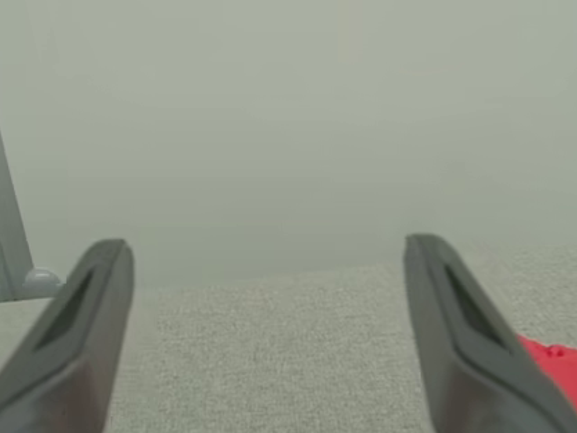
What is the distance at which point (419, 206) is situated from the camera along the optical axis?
772 mm

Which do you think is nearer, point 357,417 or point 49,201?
point 357,417

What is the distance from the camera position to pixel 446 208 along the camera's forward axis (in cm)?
77.6

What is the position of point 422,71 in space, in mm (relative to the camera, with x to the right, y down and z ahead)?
(137, -149, 710)

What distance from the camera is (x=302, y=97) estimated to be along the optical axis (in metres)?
0.711

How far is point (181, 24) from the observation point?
67.0cm

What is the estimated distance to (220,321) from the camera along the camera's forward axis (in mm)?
421

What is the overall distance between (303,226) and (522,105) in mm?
263

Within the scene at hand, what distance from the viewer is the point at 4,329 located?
427mm

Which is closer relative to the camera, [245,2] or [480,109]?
[245,2]

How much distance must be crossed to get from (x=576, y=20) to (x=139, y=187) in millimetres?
482

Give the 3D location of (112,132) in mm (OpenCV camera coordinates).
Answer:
(-185, -89, 710)

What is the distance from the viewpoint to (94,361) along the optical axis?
8.9cm

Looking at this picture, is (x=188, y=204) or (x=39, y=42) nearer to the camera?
(x=39, y=42)

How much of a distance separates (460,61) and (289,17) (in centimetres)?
18.0

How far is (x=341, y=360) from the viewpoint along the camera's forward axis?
372 mm

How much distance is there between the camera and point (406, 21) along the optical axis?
68.8cm

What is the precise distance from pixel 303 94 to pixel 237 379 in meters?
0.412

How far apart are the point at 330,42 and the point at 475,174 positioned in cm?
21.9

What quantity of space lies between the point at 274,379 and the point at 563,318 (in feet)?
0.567

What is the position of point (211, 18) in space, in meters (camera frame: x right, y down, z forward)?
(-0.077, -0.195, 0.670)

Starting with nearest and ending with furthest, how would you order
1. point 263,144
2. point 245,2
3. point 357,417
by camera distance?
point 357,417 → point 245,2 → point 263,144

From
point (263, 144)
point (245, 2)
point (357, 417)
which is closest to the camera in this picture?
point (357, 417)
